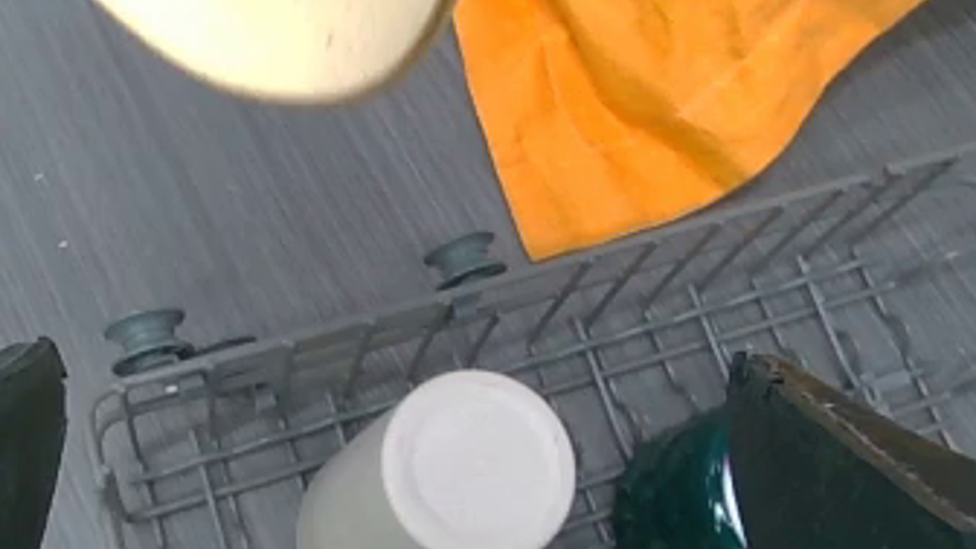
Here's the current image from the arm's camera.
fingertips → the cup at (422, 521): 7.6 in
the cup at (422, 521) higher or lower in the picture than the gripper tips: lower
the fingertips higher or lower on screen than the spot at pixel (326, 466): higher
